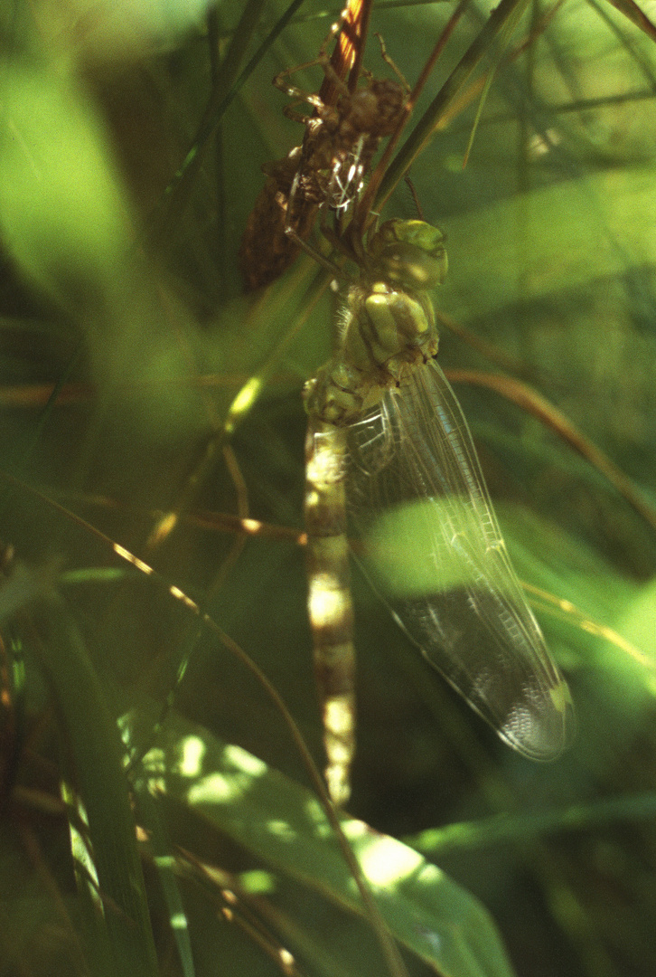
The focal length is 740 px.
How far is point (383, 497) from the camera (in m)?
0.098
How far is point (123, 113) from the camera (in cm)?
8.1
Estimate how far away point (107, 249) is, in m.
0.076
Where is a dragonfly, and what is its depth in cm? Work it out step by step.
Location: (416, 516)
Edge pixels: (362, 248), (519, 752)
Size in the image = √((519 − 362)² + (752 − 248)²) = 528 px
Actual size ≈ 6.6 cm
Depth = focal length × actual size / size in the image = 740 × 6.6 / 528 = 9.2 cm
